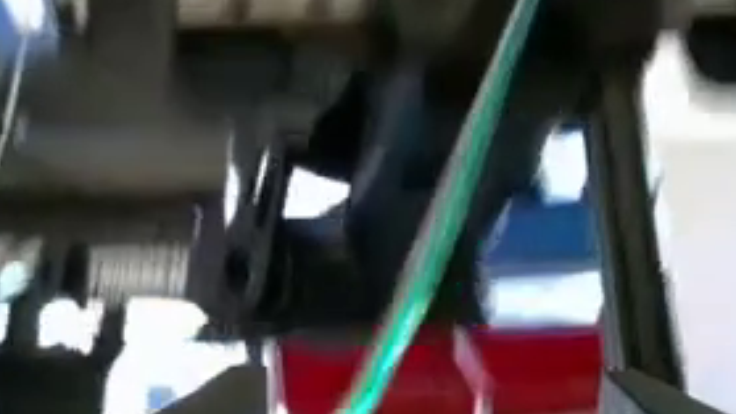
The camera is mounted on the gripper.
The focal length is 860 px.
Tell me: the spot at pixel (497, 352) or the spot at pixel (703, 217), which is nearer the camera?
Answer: spot at pixel (497, 352)
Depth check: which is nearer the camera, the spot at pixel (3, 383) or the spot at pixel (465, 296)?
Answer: spot at pixel (465, 296)
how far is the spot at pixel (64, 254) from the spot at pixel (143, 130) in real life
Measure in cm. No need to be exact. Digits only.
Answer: 258
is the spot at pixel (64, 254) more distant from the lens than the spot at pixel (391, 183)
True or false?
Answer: true
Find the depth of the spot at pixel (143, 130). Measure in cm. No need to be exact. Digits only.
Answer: 298
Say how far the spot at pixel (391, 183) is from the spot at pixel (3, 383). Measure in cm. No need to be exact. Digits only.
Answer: 34
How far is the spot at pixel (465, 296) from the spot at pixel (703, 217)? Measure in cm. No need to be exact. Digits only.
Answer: 268
